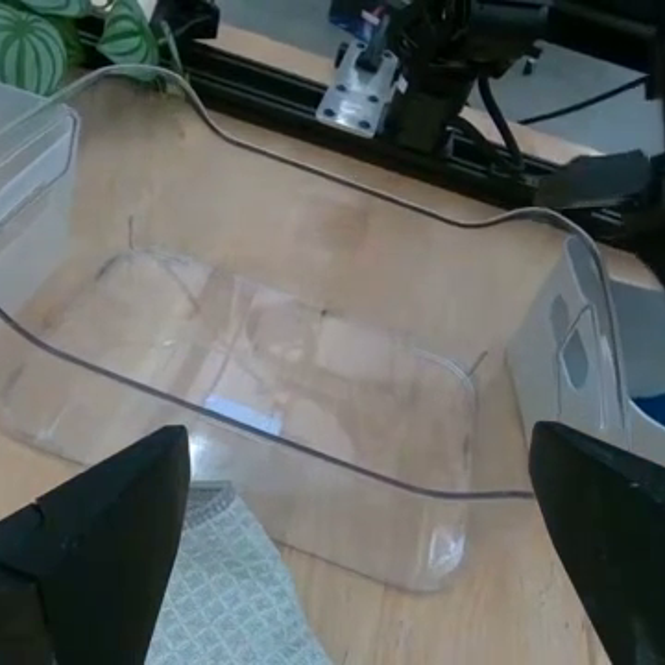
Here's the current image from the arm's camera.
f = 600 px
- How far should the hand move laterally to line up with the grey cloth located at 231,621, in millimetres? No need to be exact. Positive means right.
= -35
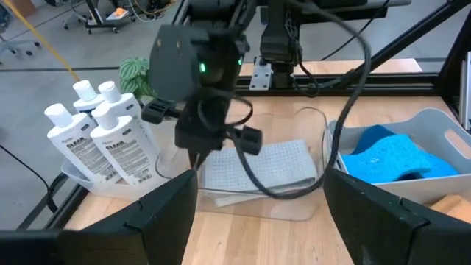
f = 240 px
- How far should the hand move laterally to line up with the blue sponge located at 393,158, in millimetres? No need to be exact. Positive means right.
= 223
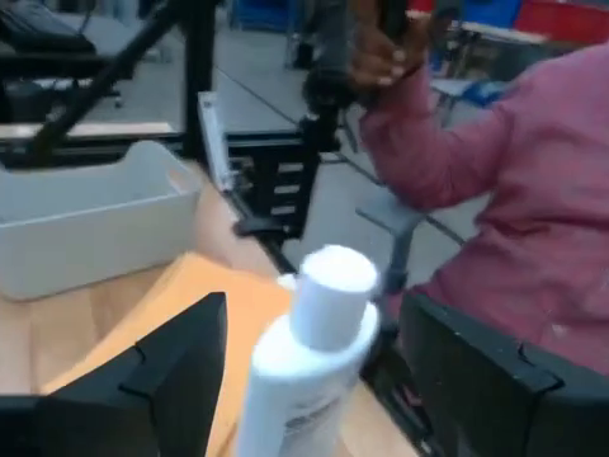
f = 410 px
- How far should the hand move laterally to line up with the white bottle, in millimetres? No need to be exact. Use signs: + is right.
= 4
